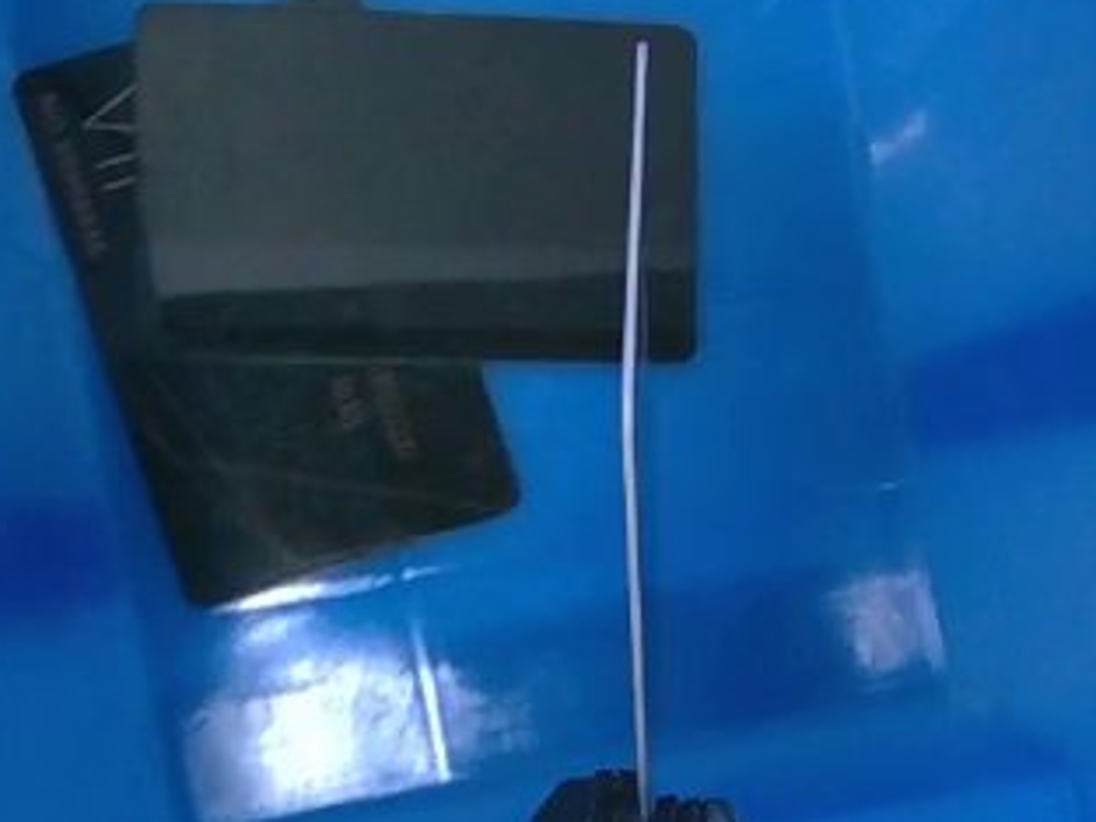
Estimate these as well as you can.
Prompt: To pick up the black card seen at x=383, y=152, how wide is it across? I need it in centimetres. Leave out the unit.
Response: 5.2

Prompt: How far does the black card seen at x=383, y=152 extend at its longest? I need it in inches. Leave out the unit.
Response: 3.3

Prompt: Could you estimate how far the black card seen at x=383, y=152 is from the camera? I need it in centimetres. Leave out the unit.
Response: 22.9

